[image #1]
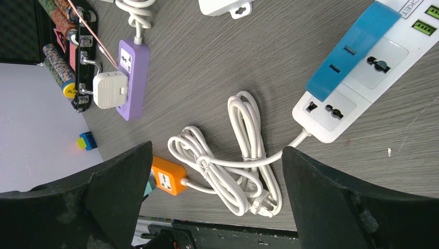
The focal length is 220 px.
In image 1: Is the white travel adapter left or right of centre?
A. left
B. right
A. left
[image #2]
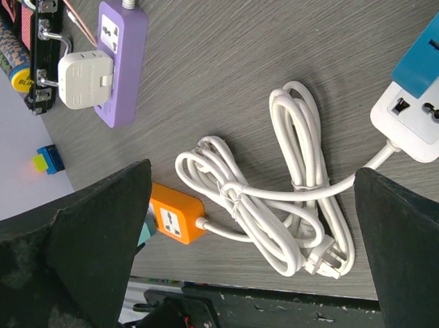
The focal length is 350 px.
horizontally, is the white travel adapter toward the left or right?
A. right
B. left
B. left
